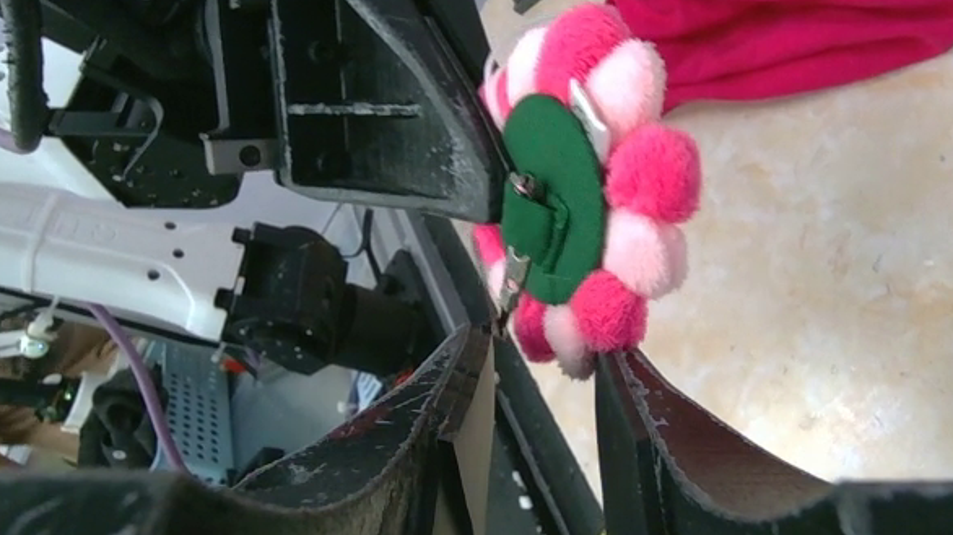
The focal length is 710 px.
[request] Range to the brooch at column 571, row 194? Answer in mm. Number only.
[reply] 130
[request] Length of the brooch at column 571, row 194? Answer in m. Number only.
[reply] 0.070
